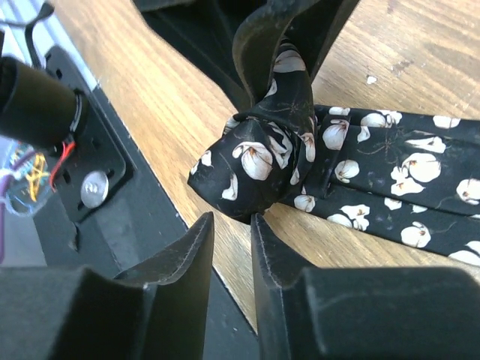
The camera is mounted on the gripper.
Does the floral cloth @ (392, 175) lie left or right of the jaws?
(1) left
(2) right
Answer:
(2)
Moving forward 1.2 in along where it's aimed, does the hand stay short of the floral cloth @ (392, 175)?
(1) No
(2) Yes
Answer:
(1)
